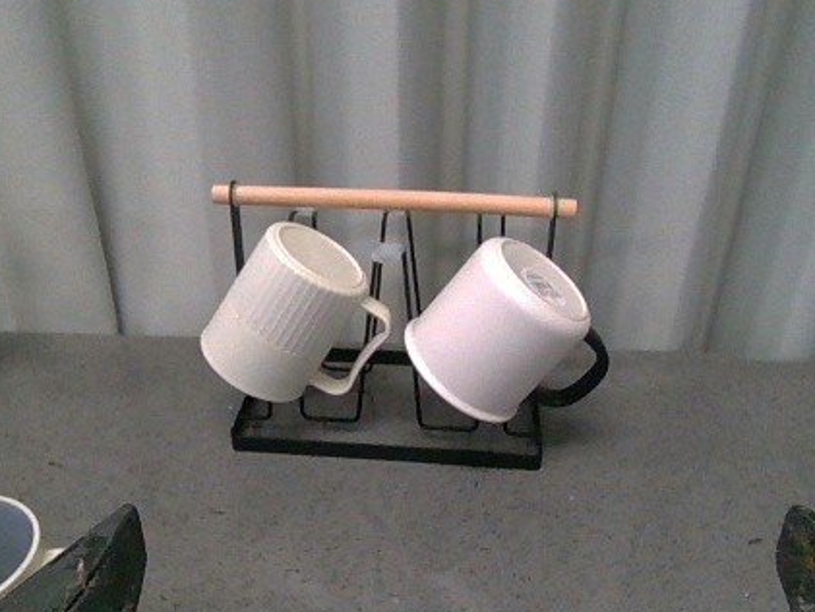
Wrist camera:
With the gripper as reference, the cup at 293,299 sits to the left.
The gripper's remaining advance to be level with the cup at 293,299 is thirty-six centimetres.
